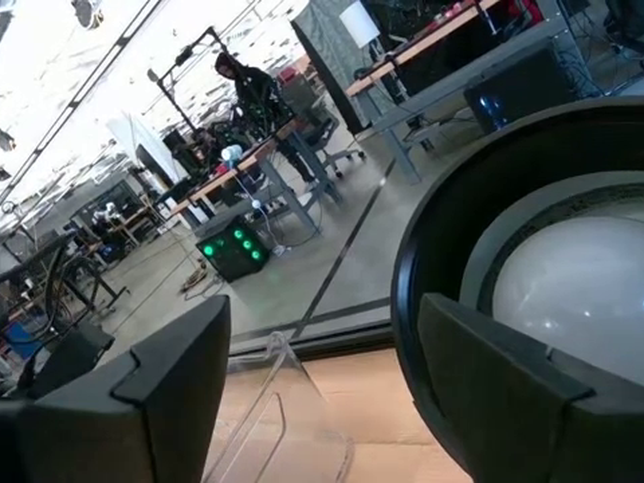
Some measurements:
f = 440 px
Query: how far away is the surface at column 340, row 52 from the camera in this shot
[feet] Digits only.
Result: 11.1
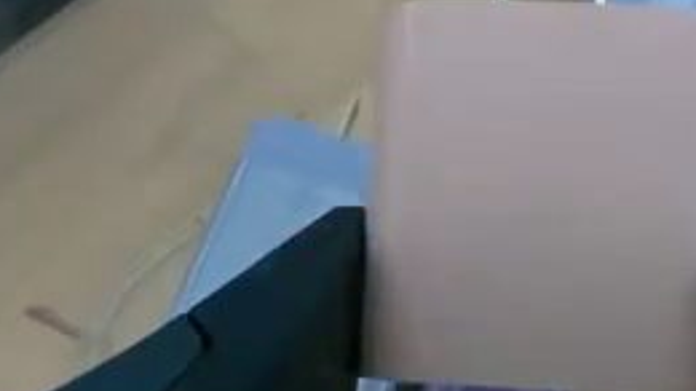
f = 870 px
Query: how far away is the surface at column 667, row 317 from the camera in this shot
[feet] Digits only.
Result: 0.3
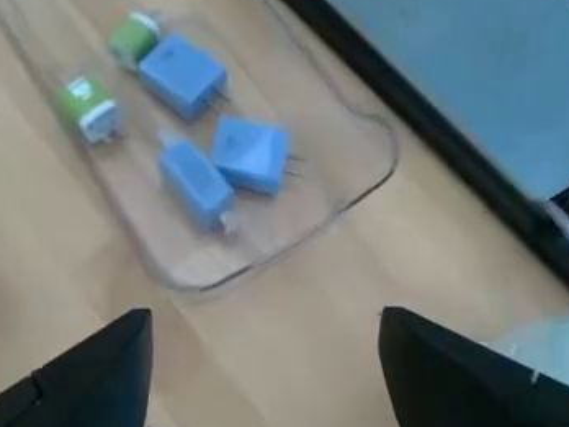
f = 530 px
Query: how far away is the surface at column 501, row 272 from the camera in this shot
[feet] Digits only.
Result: 1.4
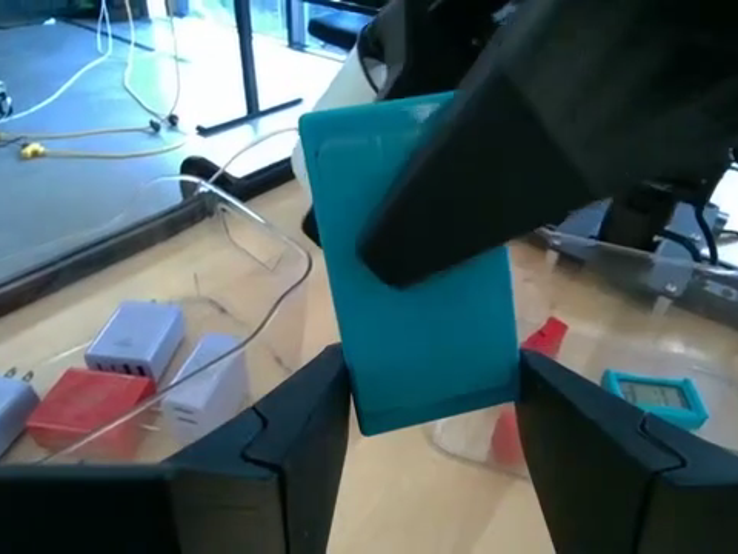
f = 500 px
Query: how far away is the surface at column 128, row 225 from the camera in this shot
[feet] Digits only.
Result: 1.6
